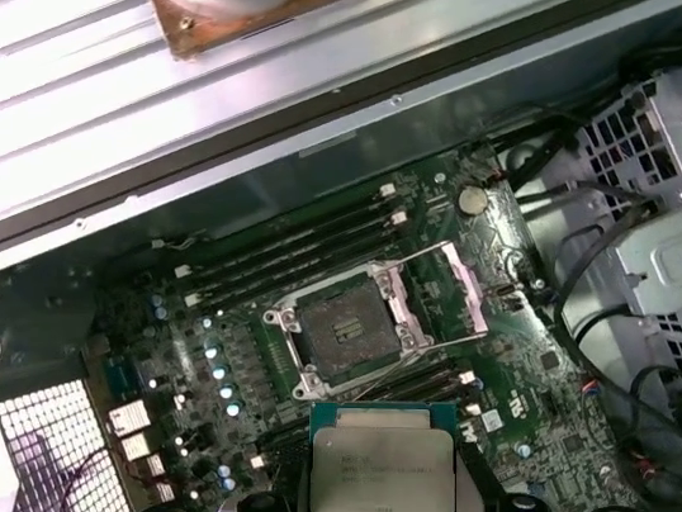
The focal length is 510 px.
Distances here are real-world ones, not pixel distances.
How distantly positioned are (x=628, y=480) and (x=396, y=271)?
0.212 meters

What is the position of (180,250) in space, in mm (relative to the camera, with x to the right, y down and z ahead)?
(-109, -4, 344)

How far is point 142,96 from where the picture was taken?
0.385 metres

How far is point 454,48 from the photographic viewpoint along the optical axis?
0.205 metres

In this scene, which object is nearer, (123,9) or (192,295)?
(192,295)

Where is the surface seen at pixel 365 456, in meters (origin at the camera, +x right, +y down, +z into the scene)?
(0.008, 0.060, 0.149)

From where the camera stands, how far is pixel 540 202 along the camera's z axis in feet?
1.201

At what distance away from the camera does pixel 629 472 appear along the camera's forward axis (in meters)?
0.330

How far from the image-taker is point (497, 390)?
0.341m

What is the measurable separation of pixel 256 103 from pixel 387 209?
13.3 cm

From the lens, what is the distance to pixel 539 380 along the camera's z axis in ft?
1.119

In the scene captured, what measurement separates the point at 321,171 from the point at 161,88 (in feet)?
0.574

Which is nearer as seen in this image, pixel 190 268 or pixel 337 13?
pixel 190 268

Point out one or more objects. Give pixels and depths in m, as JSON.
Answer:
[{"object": "cpu", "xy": [380, 488], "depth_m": 0.148}, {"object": "open socket", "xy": [346, 332], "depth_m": 0.344}]

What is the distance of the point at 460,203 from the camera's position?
1.136ft

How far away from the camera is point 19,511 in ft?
0.677

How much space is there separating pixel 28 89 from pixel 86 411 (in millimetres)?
250

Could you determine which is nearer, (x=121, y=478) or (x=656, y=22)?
(x=656, y=22)
